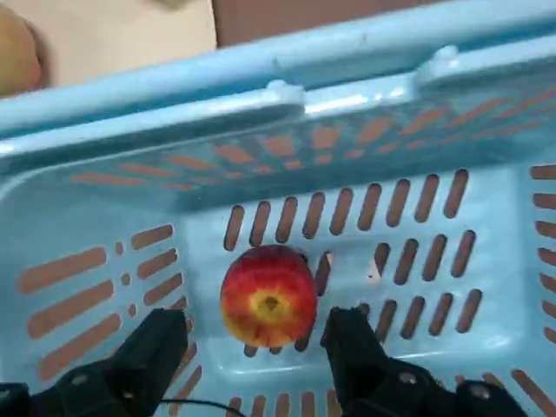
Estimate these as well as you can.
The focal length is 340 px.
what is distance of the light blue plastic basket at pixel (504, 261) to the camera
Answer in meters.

0.254 metres.

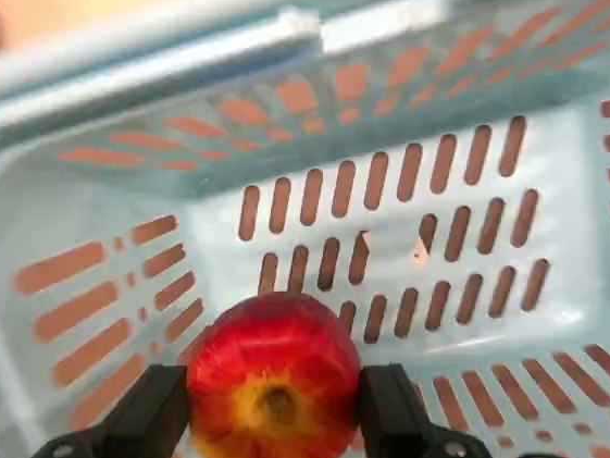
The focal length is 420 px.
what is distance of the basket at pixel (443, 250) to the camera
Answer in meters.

0.279 metres.

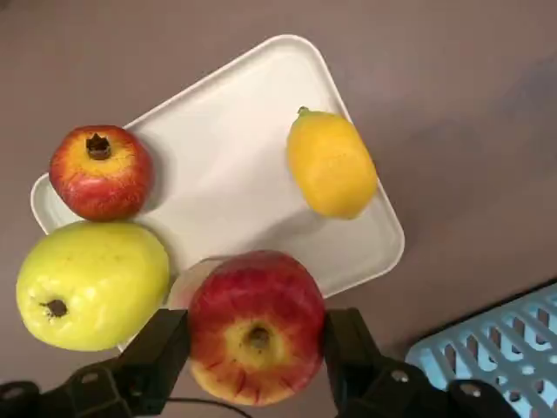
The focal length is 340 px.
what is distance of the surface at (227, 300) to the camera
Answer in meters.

0.131 metres.

